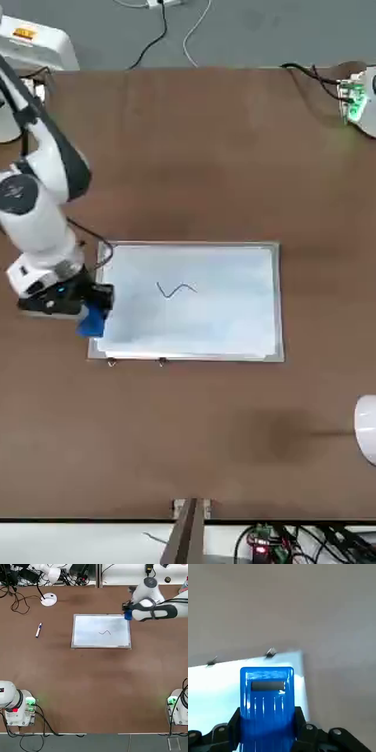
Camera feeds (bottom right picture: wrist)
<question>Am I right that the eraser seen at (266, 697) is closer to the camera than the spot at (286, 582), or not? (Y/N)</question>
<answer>Y</answer>
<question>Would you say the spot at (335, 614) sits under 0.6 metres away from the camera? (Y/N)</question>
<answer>Y</answer>
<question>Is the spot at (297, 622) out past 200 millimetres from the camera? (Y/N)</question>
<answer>Y</answer>
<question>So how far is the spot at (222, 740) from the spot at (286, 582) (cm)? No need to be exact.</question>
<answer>Roughly 29 centimetres.</answer>
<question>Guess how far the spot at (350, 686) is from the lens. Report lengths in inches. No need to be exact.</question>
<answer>10 inches or so.</answer>
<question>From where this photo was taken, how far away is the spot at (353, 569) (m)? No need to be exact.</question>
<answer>I'd say 0.28 metres.</answer>
